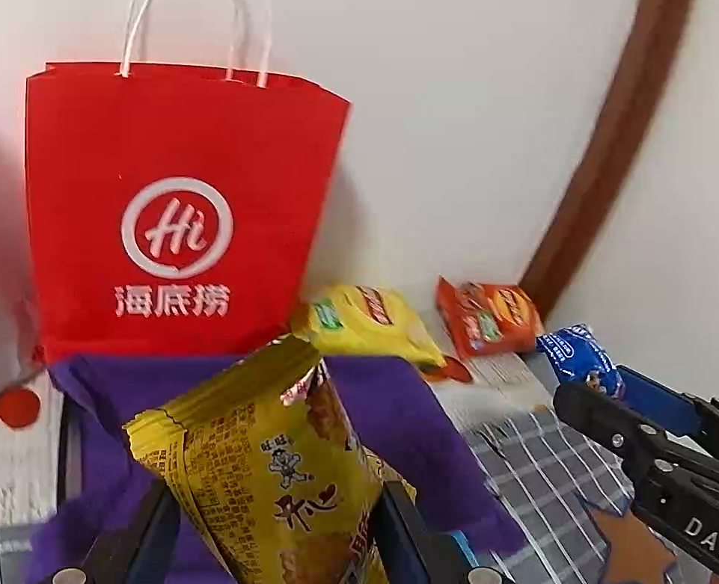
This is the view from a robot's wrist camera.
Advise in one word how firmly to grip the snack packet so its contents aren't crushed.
Gently

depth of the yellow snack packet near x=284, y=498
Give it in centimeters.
8.8

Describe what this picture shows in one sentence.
A gripper holds a yellow snack packet over a purple cloth, with a red paper bag, more snack packets and a second gripper nearby.

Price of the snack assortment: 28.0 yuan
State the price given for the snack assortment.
28.0 yuan

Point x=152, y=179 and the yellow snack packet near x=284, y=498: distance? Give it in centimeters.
27.4

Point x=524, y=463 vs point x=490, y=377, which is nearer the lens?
point x=524, y=463

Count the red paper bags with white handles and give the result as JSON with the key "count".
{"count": 1}

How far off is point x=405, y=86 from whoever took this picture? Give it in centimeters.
46.0

